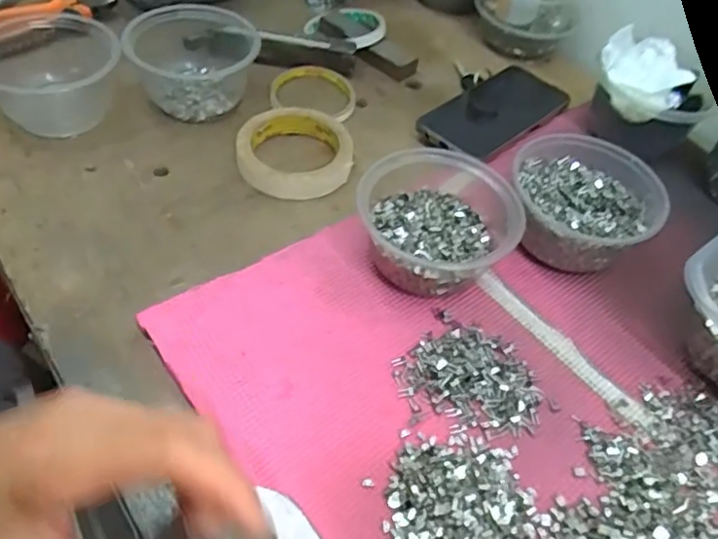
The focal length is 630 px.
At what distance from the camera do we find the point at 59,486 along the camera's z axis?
0.689 feet

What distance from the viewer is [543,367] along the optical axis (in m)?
0.435

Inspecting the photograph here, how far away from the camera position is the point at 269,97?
0.595 metres

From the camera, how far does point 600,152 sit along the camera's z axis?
1.694ft

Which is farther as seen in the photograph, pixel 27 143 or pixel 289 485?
pixel 27 143

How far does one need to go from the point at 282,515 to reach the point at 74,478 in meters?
0.166

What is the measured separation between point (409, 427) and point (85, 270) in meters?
0.259

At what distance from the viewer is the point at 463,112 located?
750 mm

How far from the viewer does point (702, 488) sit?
38.5cm

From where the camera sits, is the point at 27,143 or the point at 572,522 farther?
the point at 27,143

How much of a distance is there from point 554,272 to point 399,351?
0.484 feet

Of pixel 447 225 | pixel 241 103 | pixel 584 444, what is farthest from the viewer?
pixel 241 103

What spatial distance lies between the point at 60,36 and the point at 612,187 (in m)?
0.529

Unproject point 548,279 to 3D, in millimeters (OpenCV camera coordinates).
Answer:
(146, 8, 487)

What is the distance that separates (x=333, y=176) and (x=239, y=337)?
17.4cm

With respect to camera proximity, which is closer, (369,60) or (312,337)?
(312,337)

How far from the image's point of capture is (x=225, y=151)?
0.547 metres

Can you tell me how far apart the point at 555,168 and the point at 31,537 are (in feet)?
1.431

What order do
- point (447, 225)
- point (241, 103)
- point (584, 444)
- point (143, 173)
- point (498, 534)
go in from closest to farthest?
1. point (498, 534)
2. point (584, 444)
3. point (447, 225)
4. point (143, 173)
5. point (241, 103)

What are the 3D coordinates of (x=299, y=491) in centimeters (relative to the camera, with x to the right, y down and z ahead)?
(-3.4, 12.7, 36.3)

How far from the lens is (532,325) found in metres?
0.457

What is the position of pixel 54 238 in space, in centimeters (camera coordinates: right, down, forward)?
(-22.7, -2.3, 47.2)

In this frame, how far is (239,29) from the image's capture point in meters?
0.624
